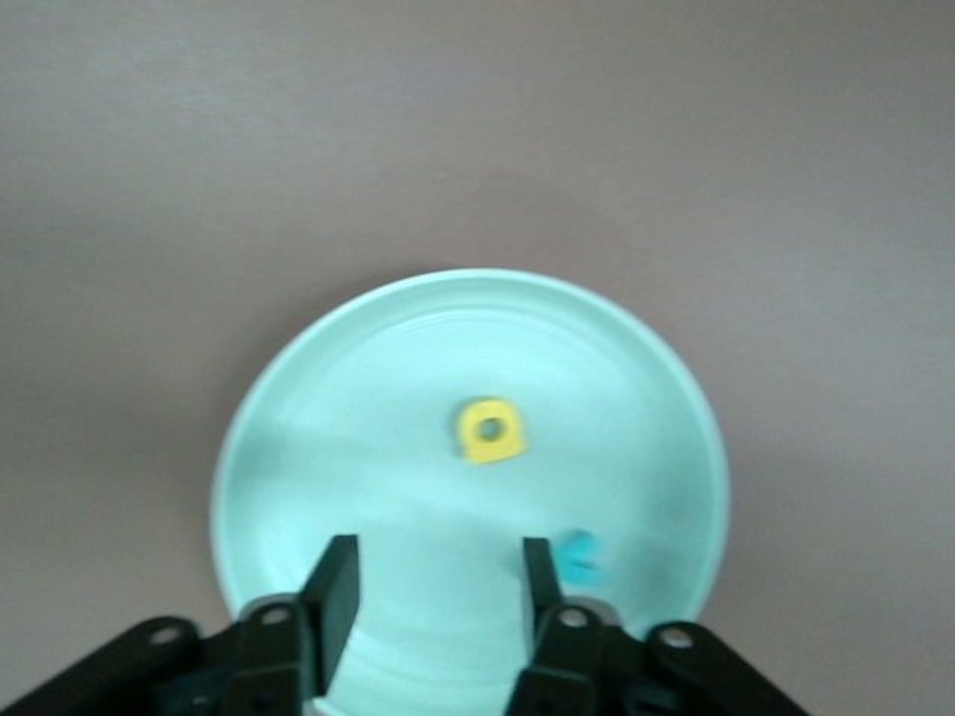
Side offset from my fingertips to the blue plate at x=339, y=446?
A) 4.6 cm to the right B) 4.6 cm to the left
=> B) 4.6 cm to the left
Does the TCP fall short of the blue plate after 14 cm along its heading?
A) No B) Yes
=> A) No
Up or down from the gripper's aim in the wrist cam: how far to the blue plate?
=> 1.6 cm up
